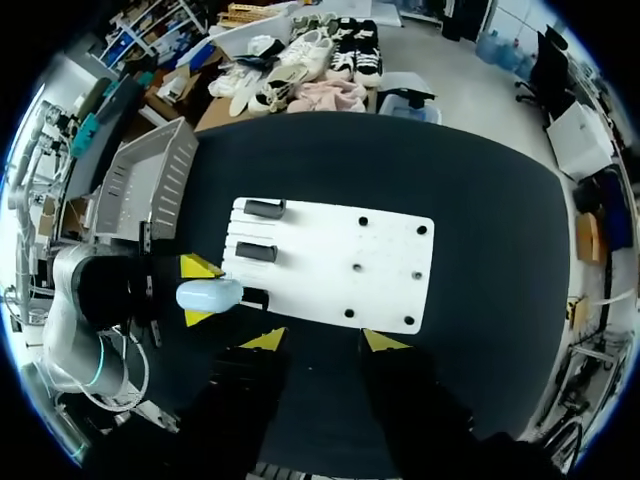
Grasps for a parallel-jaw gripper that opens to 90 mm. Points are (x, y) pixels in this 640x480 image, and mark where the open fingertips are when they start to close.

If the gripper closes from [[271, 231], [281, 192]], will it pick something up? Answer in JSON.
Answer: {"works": true}

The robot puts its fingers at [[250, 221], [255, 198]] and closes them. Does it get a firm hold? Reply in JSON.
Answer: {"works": true}

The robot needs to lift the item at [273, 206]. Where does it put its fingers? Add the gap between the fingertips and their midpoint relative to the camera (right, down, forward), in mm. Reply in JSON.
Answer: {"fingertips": [[267, 226], [272, 197]], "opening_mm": 43, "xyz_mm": [-78, -56, 289]}

